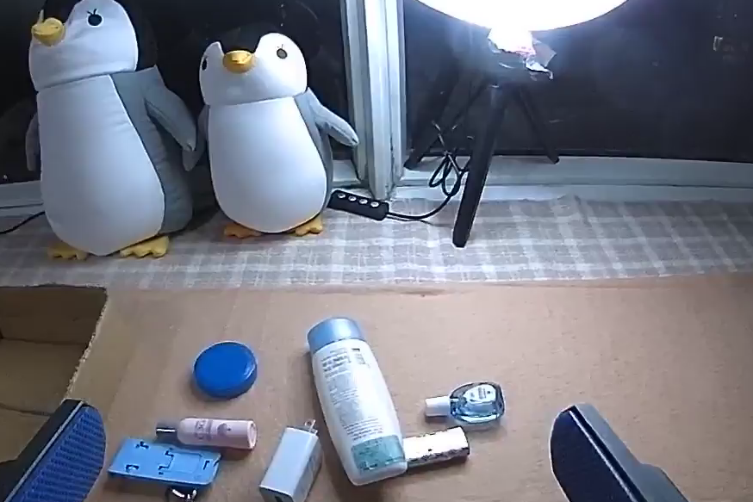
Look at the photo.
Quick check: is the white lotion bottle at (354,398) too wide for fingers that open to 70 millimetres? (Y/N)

N

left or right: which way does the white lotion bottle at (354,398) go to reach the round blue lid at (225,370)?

left

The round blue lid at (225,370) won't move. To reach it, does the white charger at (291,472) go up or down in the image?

up

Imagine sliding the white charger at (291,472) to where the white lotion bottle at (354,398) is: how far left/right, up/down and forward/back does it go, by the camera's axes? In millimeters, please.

right 40 millimetres / up 36 millimetres / forward 45 millimetres

